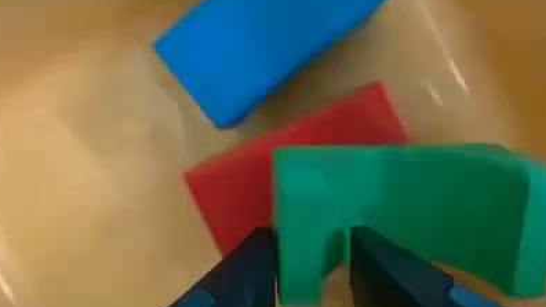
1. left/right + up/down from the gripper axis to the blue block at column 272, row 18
left by 11 millimetres, up by 51 millimetres
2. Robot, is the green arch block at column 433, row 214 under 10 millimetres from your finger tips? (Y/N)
N
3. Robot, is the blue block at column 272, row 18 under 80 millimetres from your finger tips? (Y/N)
Y
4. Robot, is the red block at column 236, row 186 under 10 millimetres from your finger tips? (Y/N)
N
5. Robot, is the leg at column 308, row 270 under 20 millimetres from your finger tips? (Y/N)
Y
